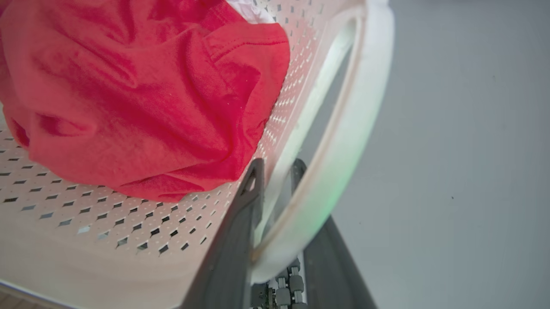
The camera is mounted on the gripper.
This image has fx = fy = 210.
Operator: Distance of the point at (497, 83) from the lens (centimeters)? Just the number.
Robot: 41.2
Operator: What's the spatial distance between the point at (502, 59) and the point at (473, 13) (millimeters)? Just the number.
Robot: 111
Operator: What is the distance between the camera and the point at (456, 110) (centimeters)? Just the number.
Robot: 41.8
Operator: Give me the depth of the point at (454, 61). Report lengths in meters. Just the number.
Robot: 0.405
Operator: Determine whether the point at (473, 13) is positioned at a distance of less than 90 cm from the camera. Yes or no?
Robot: yes
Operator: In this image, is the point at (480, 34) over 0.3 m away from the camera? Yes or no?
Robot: yes
